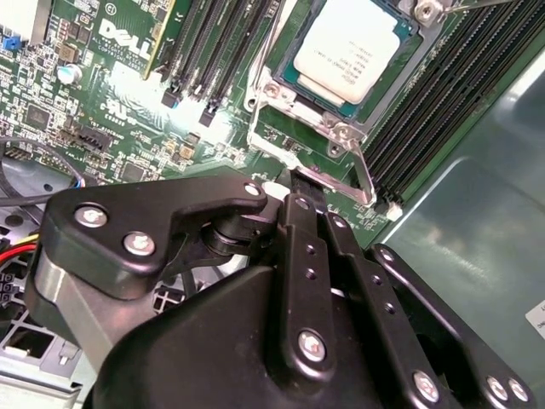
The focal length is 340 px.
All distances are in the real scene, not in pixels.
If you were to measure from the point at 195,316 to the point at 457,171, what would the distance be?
0.186m

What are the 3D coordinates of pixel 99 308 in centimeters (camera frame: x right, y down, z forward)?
(-3.3, 2.1, 6.5)

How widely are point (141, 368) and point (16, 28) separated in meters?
0.184

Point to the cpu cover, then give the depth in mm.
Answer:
(294, 106), 184 mm

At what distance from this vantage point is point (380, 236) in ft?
0.766

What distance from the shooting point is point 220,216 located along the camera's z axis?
0.345 feet

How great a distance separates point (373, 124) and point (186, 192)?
0.444ft

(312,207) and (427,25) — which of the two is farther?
(427,25)

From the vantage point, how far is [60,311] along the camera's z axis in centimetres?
7.4

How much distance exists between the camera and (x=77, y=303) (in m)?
0.066

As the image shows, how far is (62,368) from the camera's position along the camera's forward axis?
0.181 meters

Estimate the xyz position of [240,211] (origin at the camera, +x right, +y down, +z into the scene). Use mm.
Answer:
(-10, 3, 107)

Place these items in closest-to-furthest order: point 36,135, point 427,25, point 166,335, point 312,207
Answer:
point 166,335, point 312,207, point 427,25, point 36,135

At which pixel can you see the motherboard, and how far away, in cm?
(128, 111), 18.8 cm

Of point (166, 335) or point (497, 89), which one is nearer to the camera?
point (166, 335)

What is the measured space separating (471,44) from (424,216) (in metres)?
0.097

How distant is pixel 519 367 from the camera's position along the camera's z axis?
0.409ft

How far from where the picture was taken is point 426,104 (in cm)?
18.8

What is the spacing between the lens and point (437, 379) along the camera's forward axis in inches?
2.69
